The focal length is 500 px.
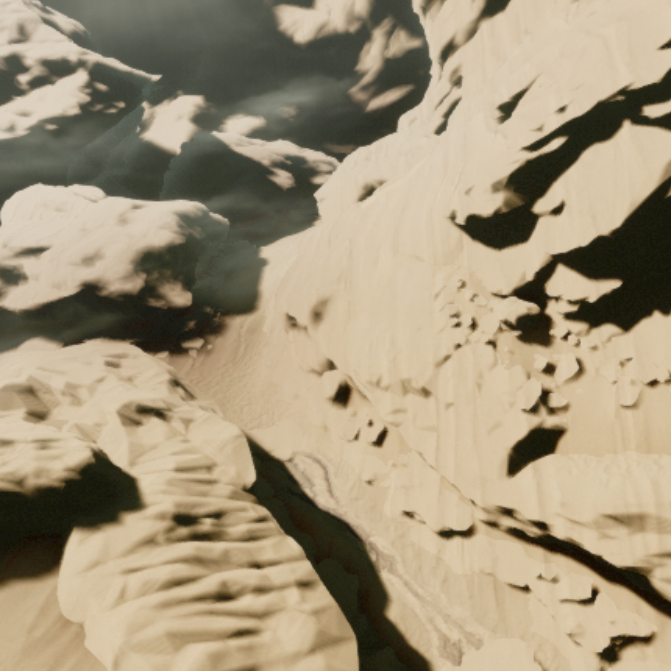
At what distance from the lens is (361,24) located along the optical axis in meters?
74.8

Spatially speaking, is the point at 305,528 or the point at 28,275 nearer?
the point at 305,528

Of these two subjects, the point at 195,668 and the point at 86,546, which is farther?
the point at 86,546

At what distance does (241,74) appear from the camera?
7988cm

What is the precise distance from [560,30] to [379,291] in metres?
15.1

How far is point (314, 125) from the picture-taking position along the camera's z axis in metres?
77.1

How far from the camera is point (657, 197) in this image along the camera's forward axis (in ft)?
43.8

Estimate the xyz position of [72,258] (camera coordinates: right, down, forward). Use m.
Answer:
(-15.09, -4.47, 30.16)

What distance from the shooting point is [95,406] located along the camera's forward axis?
53.1 feet

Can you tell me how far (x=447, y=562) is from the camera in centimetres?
1559

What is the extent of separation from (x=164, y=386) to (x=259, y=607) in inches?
399

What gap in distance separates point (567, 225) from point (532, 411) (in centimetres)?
604

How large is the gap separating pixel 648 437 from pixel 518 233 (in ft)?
26.8

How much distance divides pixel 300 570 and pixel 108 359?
1178cm

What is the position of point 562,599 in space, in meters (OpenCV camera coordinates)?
(6.42, 7.45, 13.61)

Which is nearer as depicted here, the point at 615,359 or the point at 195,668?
the point at 195,668

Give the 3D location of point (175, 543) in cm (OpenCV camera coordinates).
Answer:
(-369, 487, 1198)

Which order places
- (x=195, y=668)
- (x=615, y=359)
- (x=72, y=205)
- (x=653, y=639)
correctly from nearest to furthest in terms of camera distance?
(x=195, y=668)
(x=653, y=639)
(x=615, y=359)
(x=72, y=205)

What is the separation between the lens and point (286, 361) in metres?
25.7

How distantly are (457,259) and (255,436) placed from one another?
1139cm

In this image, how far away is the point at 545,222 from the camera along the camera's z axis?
16.5 m

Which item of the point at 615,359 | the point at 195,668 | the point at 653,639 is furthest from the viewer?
the point at 615,359

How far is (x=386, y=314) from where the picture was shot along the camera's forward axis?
20.3 meters
